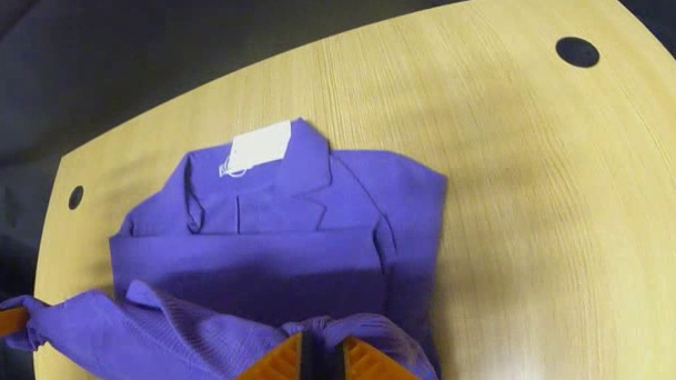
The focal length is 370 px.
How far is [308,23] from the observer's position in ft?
1.396

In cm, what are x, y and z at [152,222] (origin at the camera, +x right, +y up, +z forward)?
(-24.1, -4.9, 42.1)

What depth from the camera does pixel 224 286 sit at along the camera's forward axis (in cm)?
33.9

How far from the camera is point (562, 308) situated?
0.770ft

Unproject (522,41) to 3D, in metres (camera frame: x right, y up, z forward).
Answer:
(0.225, 0.199, 0.354)

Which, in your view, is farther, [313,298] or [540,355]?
[313,298]

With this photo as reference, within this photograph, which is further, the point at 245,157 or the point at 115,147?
the point at 115,147

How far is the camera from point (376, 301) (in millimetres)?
278

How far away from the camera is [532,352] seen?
0.749 ft

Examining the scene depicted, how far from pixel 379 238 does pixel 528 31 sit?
339 millimetres

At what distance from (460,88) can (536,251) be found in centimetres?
20.8

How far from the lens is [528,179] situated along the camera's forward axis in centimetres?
29.2

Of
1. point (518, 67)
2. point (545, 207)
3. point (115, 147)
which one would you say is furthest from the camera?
point (115, 147)

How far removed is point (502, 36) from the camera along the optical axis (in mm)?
368

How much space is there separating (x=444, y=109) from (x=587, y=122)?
0.156 metres

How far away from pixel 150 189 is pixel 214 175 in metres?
0.133

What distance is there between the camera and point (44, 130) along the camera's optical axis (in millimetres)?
496

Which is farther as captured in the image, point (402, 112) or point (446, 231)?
point (402, 112)

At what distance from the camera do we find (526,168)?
0.297 metres

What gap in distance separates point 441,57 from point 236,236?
1.076 feet

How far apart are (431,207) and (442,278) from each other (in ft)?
0.227

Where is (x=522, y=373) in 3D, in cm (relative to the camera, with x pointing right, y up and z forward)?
(15.1, -16.5, 22.3)

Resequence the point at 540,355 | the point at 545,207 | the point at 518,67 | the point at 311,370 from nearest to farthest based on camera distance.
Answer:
the point at 311,370 → the point at 540,355 → the point at 545,207 → the point at 518,67
